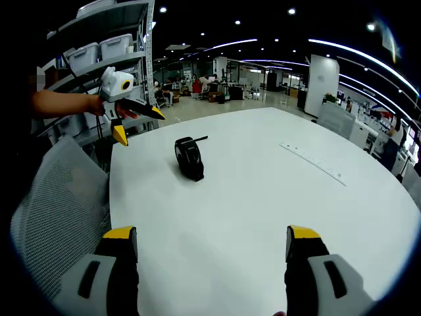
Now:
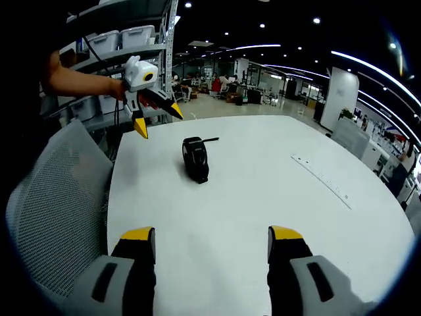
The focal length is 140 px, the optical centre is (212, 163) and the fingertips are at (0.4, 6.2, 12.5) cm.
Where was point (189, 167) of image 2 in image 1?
[183, 167]
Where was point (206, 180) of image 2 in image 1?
[202, 177]
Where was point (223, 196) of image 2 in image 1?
[220, 190]
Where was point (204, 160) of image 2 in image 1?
[198, 159]
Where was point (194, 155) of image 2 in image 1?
[188, 154]
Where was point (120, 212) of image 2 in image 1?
[119, 222]
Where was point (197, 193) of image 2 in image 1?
[193, 192]
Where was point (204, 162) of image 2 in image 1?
[198, 160]
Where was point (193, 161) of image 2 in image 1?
[188, 160]
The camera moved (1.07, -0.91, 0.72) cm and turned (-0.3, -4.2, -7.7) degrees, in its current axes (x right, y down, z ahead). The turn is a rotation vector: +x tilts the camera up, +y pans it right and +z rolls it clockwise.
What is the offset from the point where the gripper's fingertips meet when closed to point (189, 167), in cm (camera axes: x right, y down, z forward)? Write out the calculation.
In image 1: (183, 167)
Lens distortion: small
Without the rotation = (183, 167) rotated by (0.3, 4.2, 7.7) degrees = (193, 163)
Disparity in x = 193 − 189 = 4 px, too small to triangulate
Depth by eye ≈ 32.8 cm
Right of the camera ≈ -5.6 cm
Down from the camera ≈ 1.0 cm
From the fingertips = (right, down, depth) − fingertips = (-5.6, 1.0, 32.8) − (0.4, 6.2, 12.5) = (-6.0, -5.2, 20.3) cm
Would closing now pinch that exact spot? no
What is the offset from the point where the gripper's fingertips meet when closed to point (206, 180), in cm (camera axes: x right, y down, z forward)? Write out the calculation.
In image 1: (202, 177)
Lens distortion: small
Without the rotation = (202, 177) rotated by (0.3, 4.2, 7.7) degrees = (211, 175)
Disparity in x = 211 − 206 = 5 px, too small to triangulate
Depth by eye ≈ 32.4 cm
Right of the camera ≈ -1.5 cm
Down from the camera ≈ 4.1 cm
From the fingertips = (right, down, depth) − fingertips = (-1.5, 4.1, 32.4) − (0.4, 6.2, 12.5) = (-1.9, -2.1, 19.9) cm
Would closing now pinch that exact spot? no
